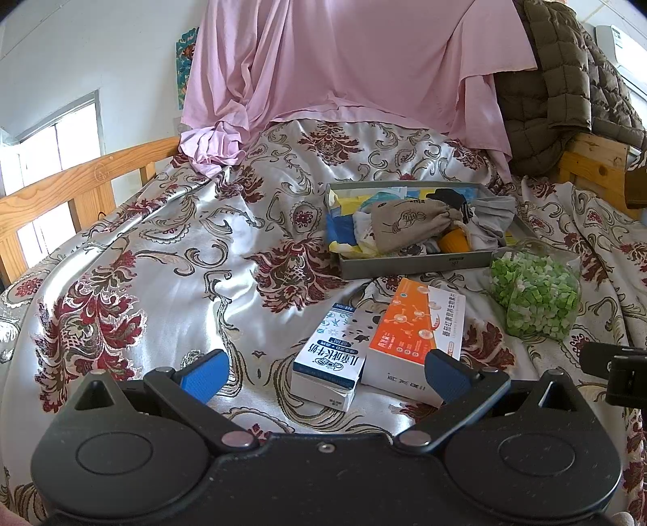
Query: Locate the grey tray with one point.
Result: (404, 265)
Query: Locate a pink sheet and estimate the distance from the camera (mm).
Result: (344, 61), 868 millimeters
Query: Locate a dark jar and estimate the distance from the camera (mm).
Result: I can't see the dark jar here.
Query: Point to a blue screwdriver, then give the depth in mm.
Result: I don't see the blue screwdriver anywhere in the frame.
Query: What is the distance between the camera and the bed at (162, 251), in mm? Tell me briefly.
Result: Its depth is about 319 millimeters.
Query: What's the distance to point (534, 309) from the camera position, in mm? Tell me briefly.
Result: Depth: 297 millimeters.
